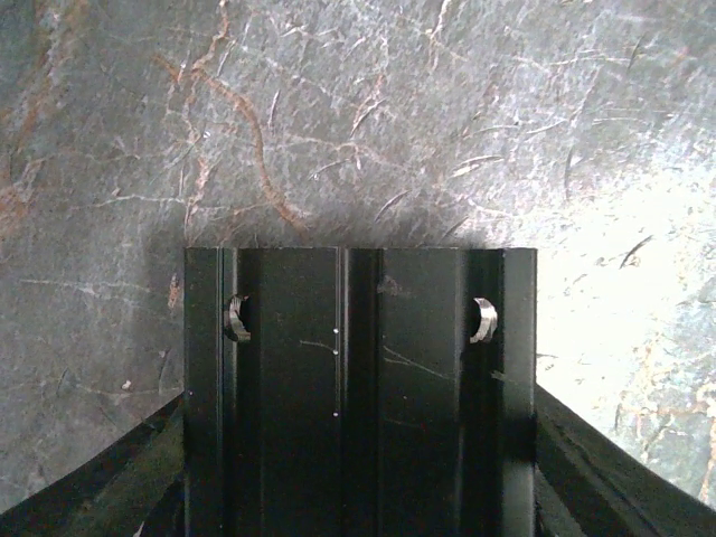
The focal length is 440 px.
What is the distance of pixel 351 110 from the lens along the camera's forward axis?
9.0cm

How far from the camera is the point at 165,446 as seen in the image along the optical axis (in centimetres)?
6.6

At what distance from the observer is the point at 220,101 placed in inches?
3.46

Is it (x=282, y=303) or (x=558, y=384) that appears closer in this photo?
(x=282, y=303)

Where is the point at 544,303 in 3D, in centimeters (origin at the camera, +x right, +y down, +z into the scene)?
(3.7, 0.5, 9.9)

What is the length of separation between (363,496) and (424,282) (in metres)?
0.04

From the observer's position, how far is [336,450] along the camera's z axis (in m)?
0.07

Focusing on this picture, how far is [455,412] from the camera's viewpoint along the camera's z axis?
7.6 centimetres

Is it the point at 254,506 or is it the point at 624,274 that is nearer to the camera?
the point at 254,506

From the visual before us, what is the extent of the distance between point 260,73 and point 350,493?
0.268ft

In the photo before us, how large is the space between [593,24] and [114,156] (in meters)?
0.10

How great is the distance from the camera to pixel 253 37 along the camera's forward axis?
0.09m

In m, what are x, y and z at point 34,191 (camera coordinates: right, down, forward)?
(-0.071, -0.019, 0.088)

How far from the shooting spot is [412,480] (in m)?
0.07

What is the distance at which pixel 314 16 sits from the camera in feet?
0.28

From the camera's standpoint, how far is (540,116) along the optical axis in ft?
0.30

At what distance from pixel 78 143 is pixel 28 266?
0.092ft

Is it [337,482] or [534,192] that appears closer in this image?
[337,482]

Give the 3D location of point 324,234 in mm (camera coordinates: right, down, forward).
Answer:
(-11, -10, 94)

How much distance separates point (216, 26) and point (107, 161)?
35 mm

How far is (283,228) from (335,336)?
3.0 centimetres
